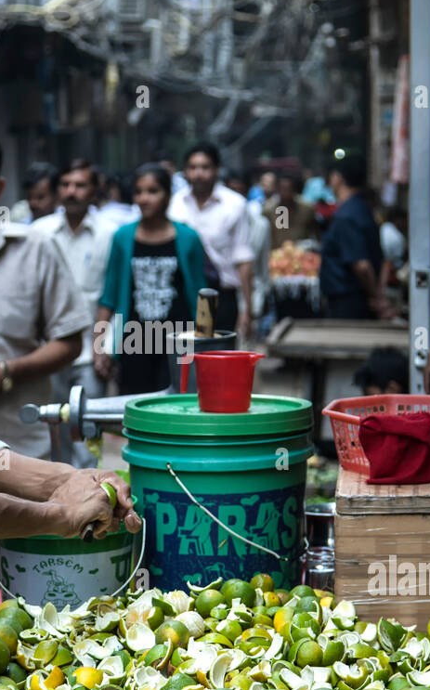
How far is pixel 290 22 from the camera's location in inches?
951

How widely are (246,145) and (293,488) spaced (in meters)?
34.6

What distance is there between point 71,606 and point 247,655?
56 centimetres

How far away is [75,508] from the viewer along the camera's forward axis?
2.38 meters

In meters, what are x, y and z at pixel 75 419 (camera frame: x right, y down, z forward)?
(-0.37, 0.19, 3.11)

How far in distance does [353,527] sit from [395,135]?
950 centimetres

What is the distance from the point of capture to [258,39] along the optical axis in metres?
21.4

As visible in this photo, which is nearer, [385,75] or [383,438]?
[383,438]

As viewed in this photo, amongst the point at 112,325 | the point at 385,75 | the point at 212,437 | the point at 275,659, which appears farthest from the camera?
the point at 385,75

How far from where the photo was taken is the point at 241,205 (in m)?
8.92

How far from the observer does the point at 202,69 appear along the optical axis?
26.5 meters

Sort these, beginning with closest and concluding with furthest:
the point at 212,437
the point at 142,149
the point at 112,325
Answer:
the point at 212,437 < the point at 112,325 < the point at 142,149

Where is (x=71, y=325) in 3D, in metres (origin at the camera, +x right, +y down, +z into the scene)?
(-0.53, -0.07, 4.39)

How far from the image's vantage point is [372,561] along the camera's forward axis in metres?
2.52

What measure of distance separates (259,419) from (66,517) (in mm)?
558

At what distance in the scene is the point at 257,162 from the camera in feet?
109

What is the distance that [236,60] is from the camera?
27057 millimetres

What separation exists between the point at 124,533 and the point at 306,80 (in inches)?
1253

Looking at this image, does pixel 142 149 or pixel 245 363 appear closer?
pixel 245 363

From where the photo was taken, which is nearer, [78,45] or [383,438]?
[383,438]

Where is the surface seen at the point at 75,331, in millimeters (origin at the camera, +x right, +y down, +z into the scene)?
(-519, -49, 4418)

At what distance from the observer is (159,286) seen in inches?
253

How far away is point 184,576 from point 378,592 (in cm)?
46
